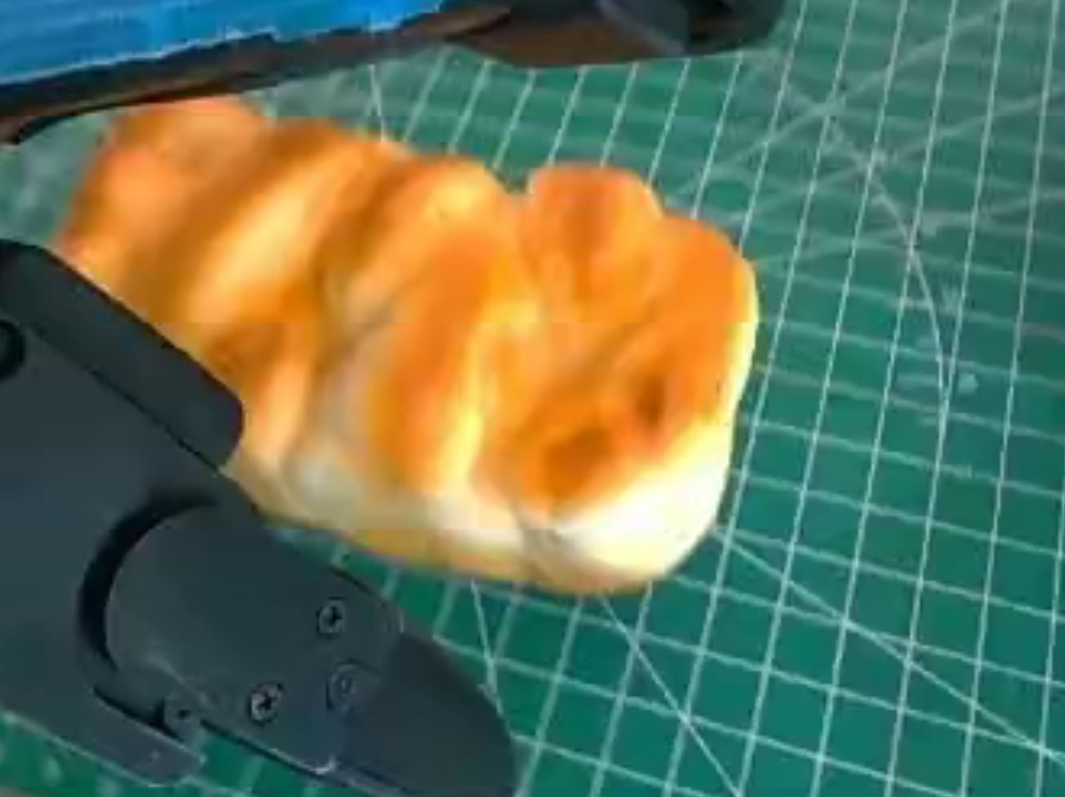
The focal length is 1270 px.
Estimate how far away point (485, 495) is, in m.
0.166
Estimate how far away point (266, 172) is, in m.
0.181
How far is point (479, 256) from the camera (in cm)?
17.4
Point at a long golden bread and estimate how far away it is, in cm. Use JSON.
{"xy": [430, 353], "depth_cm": 16.8}
